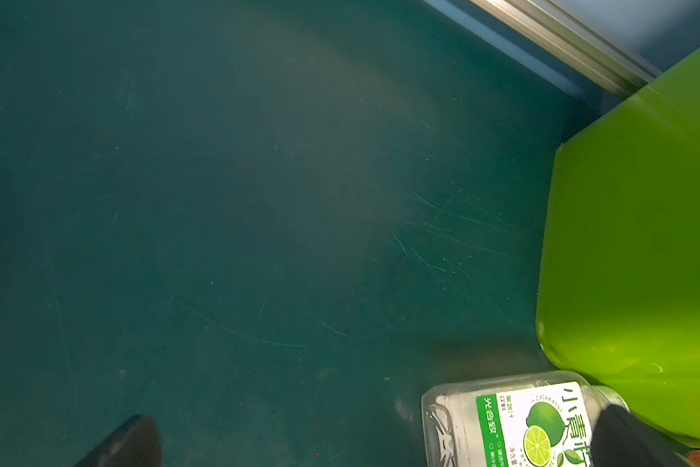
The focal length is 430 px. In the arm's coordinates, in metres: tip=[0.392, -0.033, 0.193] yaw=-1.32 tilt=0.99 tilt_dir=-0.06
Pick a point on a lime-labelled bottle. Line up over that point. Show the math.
Lime-labelled bottle: pixel (517, 432)
Where the gripper would land: (231, 417)
Gap right in the image ≈ 0.168 m
Gap up in the image ≈ -0.010 m
Image right, in the arm's axes = (cos(yaw), sin(yaw)) = (cos(-1.32), sin(-1.32)) = (0.248, -0.969)
Image up, in the arm's axes = (-sin(yaw), cos(yaw)) = (0.969, 0.248)
Move = gap right × image right + gap up × image up = 0.168 × (0.248, -0.969) + (-0.010) × (0.969, 0.248) = (0.032, -0.165) m
Target = tip + move = (0.392, -0.033) + (0.032, -0.165) = (0.424, -0.198) m
Distance to move = √(0.032² + (-0.165)²) = 0.168 m
Lined up before the move (within 0.02 m)? 0.168 ≥ 0.02, so no
